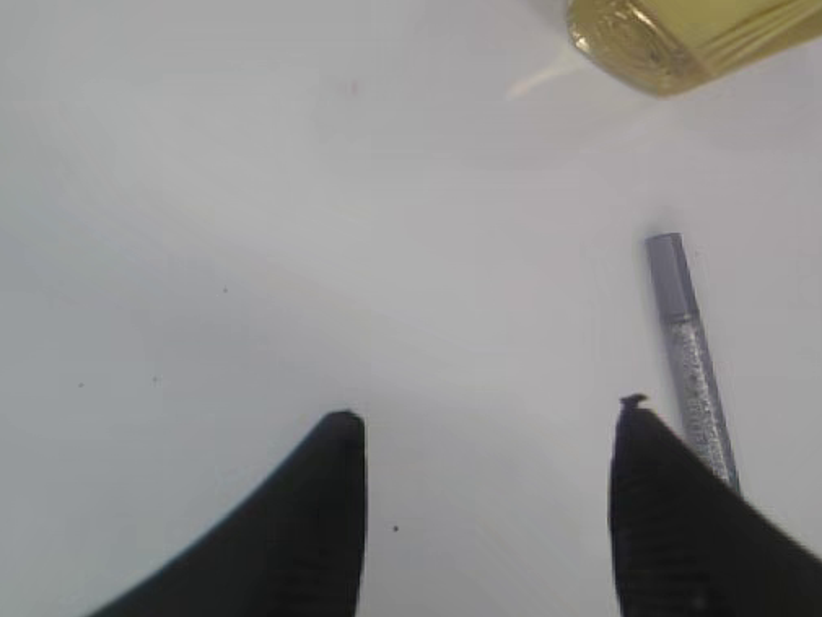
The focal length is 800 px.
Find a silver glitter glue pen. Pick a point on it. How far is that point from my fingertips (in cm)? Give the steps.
Where the fingertips would meet: at (490, 468), depth ≈ 12.0 cm
Silver glitter glue pen: at (673, 282), depth ≈ 29.3 cm
Ahead = object depth - fingertip depth = 29.3 - 12.0 = 17.3 cm
Right of the fingertips ≈ 7.0 cm
Down from the fingertips ≈ -2.3 cm
Straight-line distance = √(ahead² + right² + down²) = √(17.3² + 7.0² + (-2.3)²) = 18.8 cm
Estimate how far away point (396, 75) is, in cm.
27.6
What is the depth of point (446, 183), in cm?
27.9
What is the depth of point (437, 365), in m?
0.276
